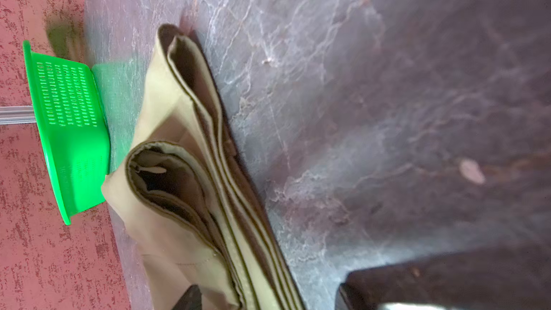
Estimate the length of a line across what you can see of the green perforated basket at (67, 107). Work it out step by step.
Physical size: about 32.7 cm
Opposite edges: (55, 57), (90, 207)
Apparent size = sqrt((90 - 55)^2 + (207 - 57)^2) = 154 px
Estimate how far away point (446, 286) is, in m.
0.068
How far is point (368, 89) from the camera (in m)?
0.075
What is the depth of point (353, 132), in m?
0.081
